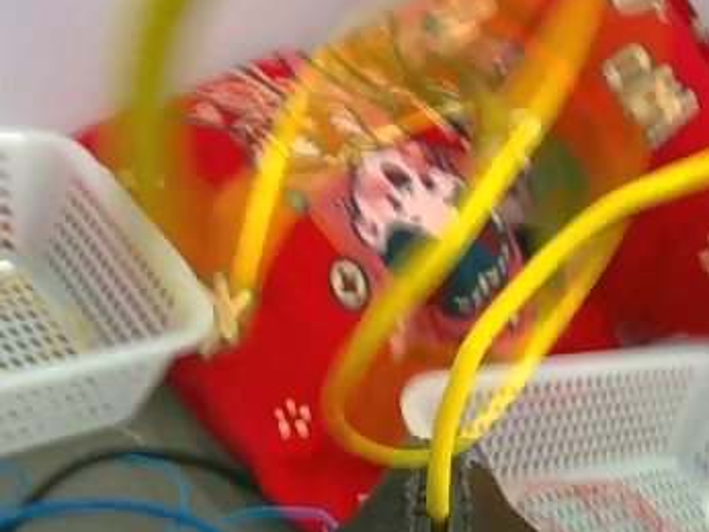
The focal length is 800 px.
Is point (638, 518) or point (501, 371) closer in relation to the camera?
point (501, 371)

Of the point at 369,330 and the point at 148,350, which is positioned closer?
the point at 148,350

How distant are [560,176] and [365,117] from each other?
170 millimetres

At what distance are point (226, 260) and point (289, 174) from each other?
0.082m

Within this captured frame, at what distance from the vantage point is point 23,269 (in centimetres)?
66.3

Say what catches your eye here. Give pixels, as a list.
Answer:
- thin yellow cable (591, 232)

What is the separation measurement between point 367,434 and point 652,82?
1.191 ft

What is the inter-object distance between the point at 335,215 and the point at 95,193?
0.585 feet

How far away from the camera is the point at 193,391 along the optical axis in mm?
558

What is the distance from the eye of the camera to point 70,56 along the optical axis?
0.666 metres

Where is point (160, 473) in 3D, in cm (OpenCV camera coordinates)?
(-12.8, 13.9, 53.5)

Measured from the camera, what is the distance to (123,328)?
58.2cm

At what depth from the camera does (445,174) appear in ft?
2.204

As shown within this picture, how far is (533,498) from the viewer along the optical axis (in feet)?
1.959

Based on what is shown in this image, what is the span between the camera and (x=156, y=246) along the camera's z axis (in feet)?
1.861

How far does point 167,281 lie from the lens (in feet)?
1.806

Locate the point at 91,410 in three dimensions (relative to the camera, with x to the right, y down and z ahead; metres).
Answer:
(-0.165, 0.092, 0.515)

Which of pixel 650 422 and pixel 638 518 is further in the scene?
pixel 650 422
